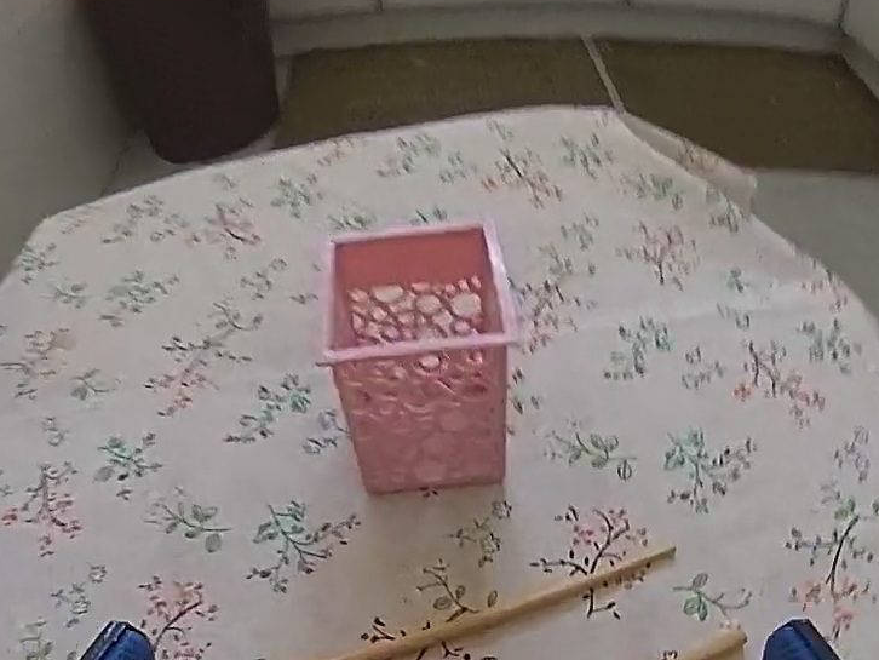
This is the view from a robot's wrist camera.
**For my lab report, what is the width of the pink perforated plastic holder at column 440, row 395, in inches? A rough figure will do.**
Side to side, the width of the pink perforated plastic holder at column 440, row 395 is about 3 in.

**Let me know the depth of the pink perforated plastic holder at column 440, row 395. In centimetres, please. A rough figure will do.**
The distance from the camera to the pink perforated plastic holder at column 440, row 395 is 30 cm.

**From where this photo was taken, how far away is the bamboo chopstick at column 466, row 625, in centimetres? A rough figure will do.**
The bamboo chopstick at column 466, row 625 lies at roughly 31 cm from the camera.

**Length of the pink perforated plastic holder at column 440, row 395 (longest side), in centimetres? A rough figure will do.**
At its longest, the pink perforated plastic holder at column 440, row 395 measures roughly 12 cm.

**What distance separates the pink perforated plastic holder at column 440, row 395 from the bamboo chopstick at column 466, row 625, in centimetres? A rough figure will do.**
The direct distance between the pink perforated plastic holder at column 440, row 395 and the bamboo chopstick at column 466, row 625 works out to 10 cm.

